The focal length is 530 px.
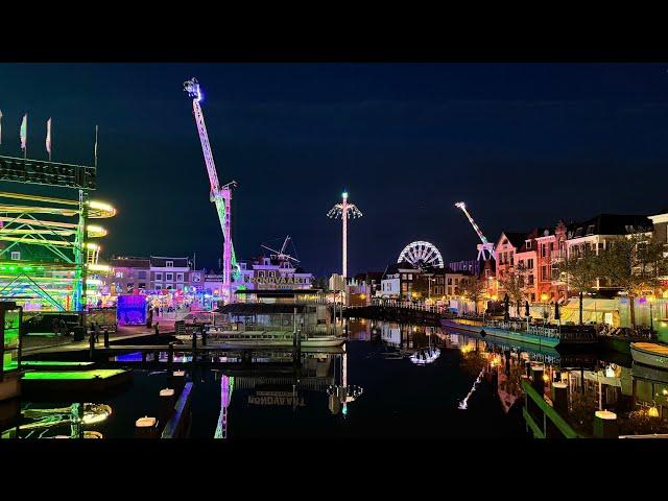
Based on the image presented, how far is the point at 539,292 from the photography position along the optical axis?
58.2m

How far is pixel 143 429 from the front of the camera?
8.86m

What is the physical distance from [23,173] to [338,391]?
2400 centimetres

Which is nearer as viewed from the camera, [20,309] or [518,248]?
[20,309]

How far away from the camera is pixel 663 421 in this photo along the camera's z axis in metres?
16.4

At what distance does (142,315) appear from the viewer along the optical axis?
4203 centimetres

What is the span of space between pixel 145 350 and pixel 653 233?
35.8m

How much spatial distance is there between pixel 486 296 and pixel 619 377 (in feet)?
152

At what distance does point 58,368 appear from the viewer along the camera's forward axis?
73.2 feet

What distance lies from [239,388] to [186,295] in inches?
2351

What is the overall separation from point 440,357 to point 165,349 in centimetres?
1675

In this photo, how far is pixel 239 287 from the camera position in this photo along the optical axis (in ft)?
202

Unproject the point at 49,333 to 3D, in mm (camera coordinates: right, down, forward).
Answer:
(-16534, 4824, 30734)

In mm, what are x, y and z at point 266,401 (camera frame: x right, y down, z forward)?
(-2610, 5848, 20500)

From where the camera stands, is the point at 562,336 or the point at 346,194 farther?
the point at 346,194

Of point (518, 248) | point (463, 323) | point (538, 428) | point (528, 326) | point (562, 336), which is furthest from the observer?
point (518, 248)

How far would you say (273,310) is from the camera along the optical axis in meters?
34.1

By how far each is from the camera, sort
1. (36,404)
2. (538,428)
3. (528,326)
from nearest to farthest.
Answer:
(538,428) < (36,404) < (528,326)

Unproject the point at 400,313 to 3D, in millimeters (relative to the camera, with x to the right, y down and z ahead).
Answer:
(9135, 8704, 72875)

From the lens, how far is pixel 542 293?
189 feet

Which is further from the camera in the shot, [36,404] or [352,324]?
[352,324]

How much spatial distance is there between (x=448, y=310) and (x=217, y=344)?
39669 millimetres

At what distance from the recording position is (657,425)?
15859 mm
